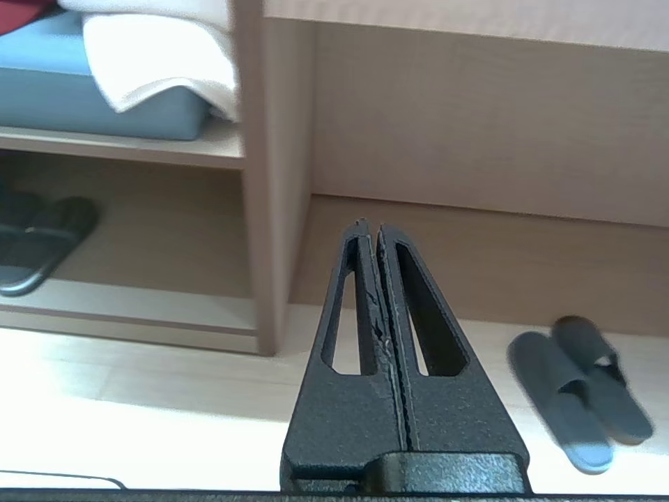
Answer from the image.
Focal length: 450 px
Input: depth of pixel (212, 271)
Output: 91.2 cm
Input: Which of pixel (318, 150) and pixel (1, 343) is at the front, depth-wise?
Output: pixel (1, 343)
Input: Can you estimate how far pixel (15, 241) is from pixel (318, 150)?
Output: 69.2 cm
Input: Which sits closer to the camera, pixel (197, 178) or pixel (15, 241), in this frame?
Output: pixel (15, 241)
Input: Need depth of pixel (611, 100) from the camera.
Output: 99.6 cm
Input: i need the depth for pixel (509, 155)
Output: 110.9 cm
